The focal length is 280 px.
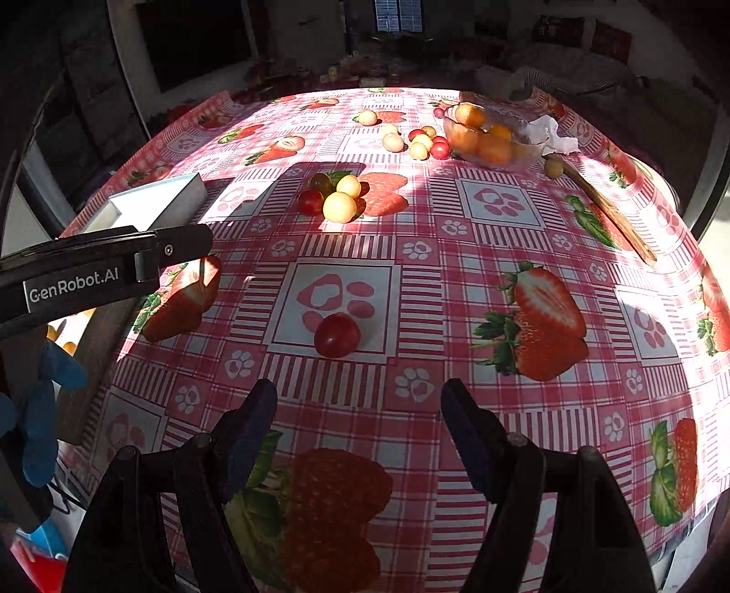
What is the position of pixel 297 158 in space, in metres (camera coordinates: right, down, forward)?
(-0.071, -0.181, 0.291)

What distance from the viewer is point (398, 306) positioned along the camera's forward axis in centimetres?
16.0

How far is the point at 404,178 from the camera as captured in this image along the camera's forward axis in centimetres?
24.1

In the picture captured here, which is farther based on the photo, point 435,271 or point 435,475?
point 435,271

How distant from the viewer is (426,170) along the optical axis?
24.8cm

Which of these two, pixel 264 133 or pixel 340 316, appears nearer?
pixel 340 316

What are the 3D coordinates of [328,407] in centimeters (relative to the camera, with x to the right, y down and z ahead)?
(-1.4, 4.7, 13.1)

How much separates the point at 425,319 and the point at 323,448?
87mm

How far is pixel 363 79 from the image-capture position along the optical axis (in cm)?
127.6

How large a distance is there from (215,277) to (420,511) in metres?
0.20

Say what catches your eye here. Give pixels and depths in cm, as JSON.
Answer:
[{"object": "red cherry tomato", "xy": [336, 334], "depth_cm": 13.5}, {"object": "tablecloth", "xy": [502, 283], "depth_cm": 16.3}]

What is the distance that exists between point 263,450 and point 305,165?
277 millimetres

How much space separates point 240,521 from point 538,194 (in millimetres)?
343

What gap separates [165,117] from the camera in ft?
4.50

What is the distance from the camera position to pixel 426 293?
0.536 ft

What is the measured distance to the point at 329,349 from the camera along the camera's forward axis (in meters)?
0.14

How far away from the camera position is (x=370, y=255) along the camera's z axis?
0.610 ft

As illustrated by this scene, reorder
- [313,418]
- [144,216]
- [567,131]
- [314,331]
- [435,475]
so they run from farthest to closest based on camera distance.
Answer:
[567,131] → [144,216] → [314,331] → [313,418] → [435,475]
